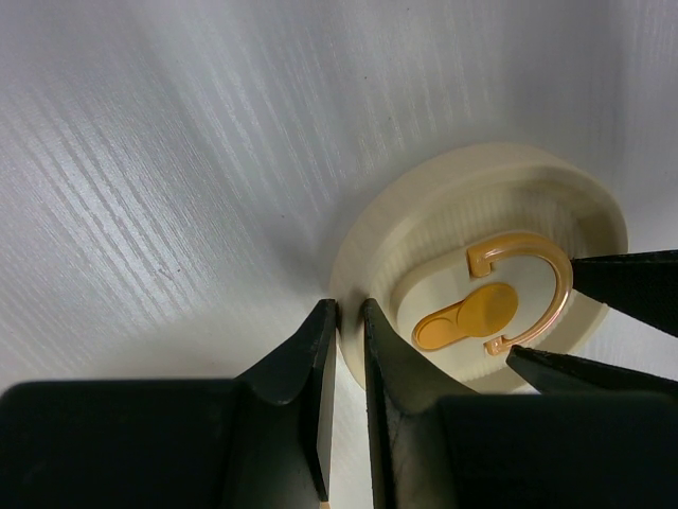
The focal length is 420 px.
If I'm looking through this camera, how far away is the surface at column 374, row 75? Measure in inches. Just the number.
4.7
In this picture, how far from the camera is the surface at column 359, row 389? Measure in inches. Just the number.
7.3
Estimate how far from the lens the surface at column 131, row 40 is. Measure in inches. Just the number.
4.0
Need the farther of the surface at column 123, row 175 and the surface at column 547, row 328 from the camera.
surface at column 547, row 328
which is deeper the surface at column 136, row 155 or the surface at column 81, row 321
surface at column 81, row 321
